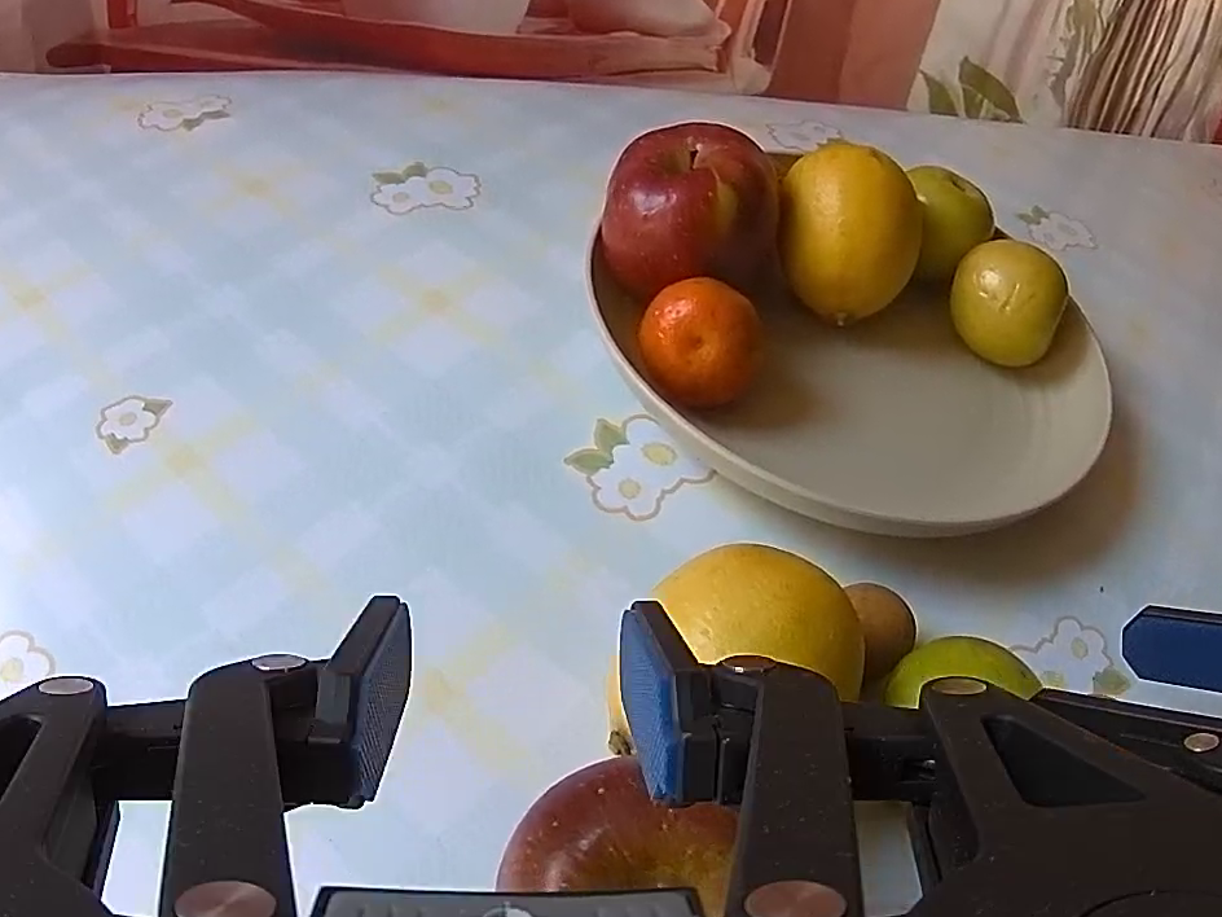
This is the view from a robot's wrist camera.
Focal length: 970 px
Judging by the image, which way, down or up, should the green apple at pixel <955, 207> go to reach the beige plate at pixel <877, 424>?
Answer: Down.
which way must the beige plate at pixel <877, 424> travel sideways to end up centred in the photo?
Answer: Left.
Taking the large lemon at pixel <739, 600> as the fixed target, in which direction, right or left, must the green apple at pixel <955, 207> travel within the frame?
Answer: Left.
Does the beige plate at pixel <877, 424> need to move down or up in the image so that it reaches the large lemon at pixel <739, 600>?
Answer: Down.
